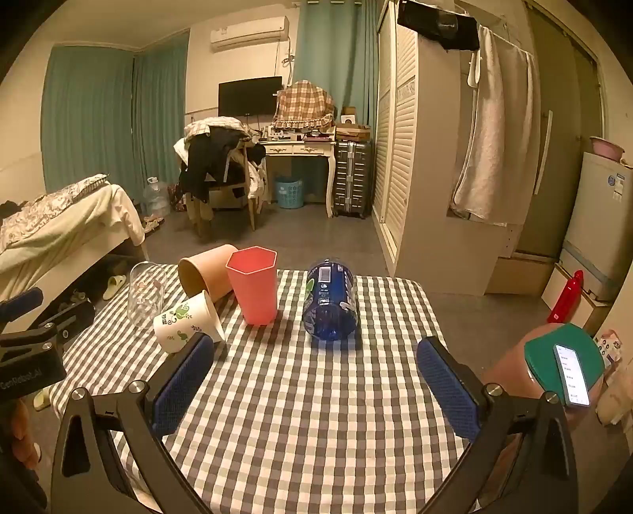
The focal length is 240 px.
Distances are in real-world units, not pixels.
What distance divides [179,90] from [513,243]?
144.21 inches

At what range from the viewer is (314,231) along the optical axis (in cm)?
195.0

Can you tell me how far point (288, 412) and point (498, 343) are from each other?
3.792 ft

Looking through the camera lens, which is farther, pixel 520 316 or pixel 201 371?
pixel 520 316

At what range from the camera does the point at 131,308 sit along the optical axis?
284 millimetres

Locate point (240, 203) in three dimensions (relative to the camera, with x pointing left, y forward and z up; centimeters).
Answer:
(74.4, 224.5, 60.6)

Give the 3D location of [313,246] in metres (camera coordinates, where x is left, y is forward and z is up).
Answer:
(0.022, 1.696, 0.130)

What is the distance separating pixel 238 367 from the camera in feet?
0.854

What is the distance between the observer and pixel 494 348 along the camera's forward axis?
2.848 ft

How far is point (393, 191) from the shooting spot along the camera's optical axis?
161.1 cm

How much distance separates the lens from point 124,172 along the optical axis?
238.0 centimetres

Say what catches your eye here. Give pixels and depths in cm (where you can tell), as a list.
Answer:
- clear glass [144,295]
- checked table [317,395]: 23.1 cm
- white floral paper cup [186,322]: 24.9 cm
- pink hexagonal cup [254,285]: 28.5 cm
- blue plastic cup [330,301]: 27.7 cm
- brown paper cup [206,271]: 31.3 cm

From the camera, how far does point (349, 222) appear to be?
2123 mm

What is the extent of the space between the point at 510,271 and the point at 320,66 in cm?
245.5

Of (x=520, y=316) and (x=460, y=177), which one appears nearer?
(x=460, y=177)

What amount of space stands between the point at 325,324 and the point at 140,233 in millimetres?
1545

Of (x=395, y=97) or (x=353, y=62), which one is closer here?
(x=395, y=97)

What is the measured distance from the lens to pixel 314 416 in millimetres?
209
